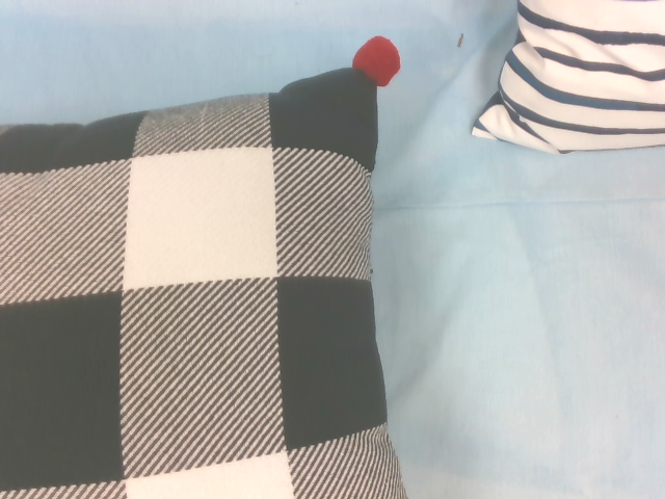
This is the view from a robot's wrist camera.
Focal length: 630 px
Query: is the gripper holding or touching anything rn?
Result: No gripper is visible in the frame, so I can't see it holding or touching anything.
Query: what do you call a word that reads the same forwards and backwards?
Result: It's called a palindrome, like "level".
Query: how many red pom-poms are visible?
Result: Just one
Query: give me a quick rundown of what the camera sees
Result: A black and white checked cushion with a red pom-pom on its corner fills the left side. Part of a white item with dark stripes shows at the top right. Both are on a light blue cloth surface.
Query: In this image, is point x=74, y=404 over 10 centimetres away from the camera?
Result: Yes.
